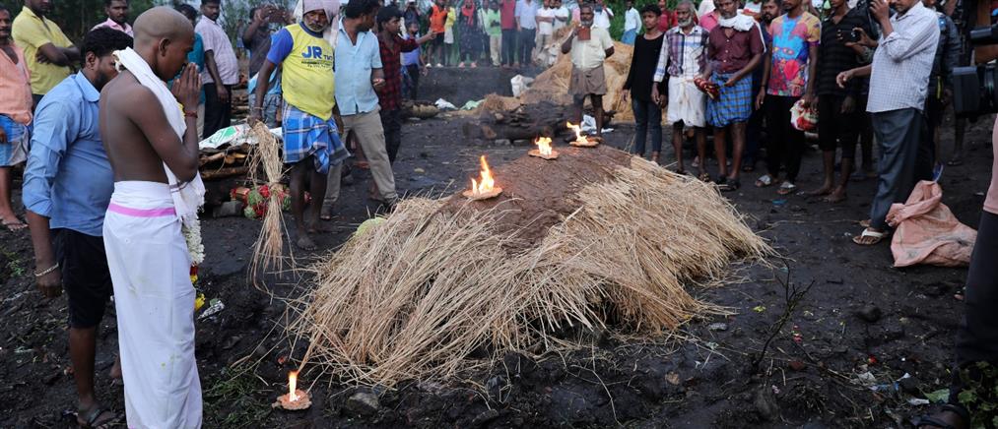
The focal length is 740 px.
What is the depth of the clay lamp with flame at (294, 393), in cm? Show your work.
Edges: (293, 370), (293, 410)
True size ≈ 20.2 cm
Size in pixels = 410 - 370 = 40 px
Distance from the camera = focal length · true size / size in pixels = 740 · 20.2 / 40 = 373.7 cm
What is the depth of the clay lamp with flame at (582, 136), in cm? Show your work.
Edges: (567, 122), (600, 143)
True size ≈ 30.2 cm
Size in pixels = √((600 - 567)² + (143 - 122)²) = 39 px
Distance from the camera = focal length · true size / size in pixels = 740 · 30.2 / 39 = 573.0 cm
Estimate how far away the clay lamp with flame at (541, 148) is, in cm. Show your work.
Edges: (527, 153), (558, 153)
True size ≈ 22.0 cm
Size in pixels = 558 - 527 = 31 px
Distance from the camera = focal length · true size / size in pixels = 740 · 22.0 / 31 = 525.2 cm
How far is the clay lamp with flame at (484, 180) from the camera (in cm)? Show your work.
Edges: (485, 155), (465, 197)
True size ≈ 28.6 cm
Size in pixels = √((485 - 465)² + (197 - 155)²) = 47 px
Distance from the camera = focal length · true size / size in pixels = 740 · 28.6 / 47 = 450.3 cm
